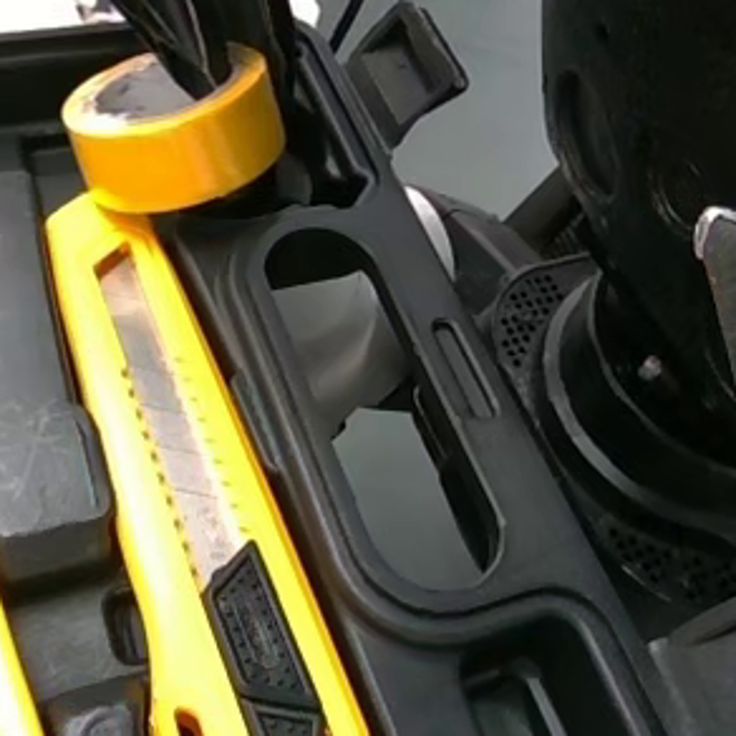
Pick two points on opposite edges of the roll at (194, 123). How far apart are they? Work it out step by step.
Real size ≈ 4.5 cm
Endpoints: (76, 156), (276, 101)
Apparent size = √((276 − 76)² + (156 − 101)²) = 207 px
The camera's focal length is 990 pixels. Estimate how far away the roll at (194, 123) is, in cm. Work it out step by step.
Depth = focal length × real size / apparent size = 990 × 4.5 / 207 = 21.5 cm
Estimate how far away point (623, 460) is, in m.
0.300
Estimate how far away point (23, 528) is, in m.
0.179
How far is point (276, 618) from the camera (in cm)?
17.6
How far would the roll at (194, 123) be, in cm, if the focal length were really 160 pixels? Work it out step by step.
Depth = focal length × real size / apparent size = 160 × 4.5 / 207 = 3.5 cm
